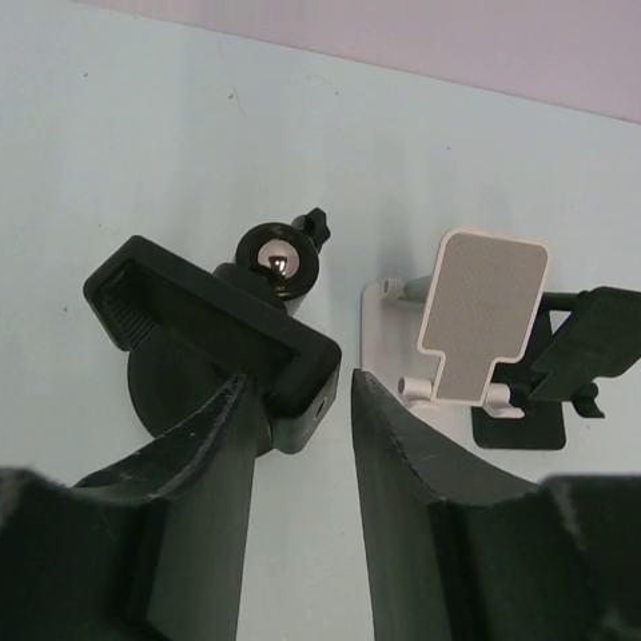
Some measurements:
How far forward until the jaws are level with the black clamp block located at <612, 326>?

0.098 m

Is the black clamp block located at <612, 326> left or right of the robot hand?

right

